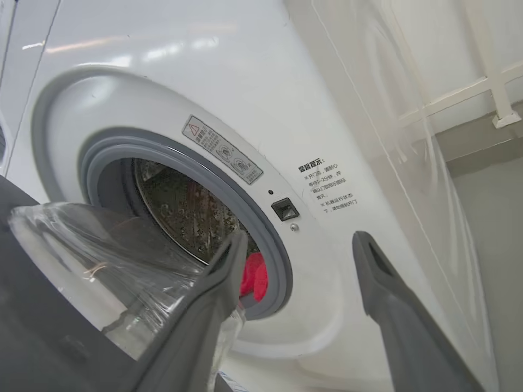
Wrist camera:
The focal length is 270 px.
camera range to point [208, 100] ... 21.7 cm
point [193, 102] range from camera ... 22.6 cm
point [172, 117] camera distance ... 26.9 cm
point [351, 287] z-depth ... 25.7 cm
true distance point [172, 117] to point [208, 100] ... 6.8 cm
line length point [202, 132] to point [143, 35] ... 8.3 cm
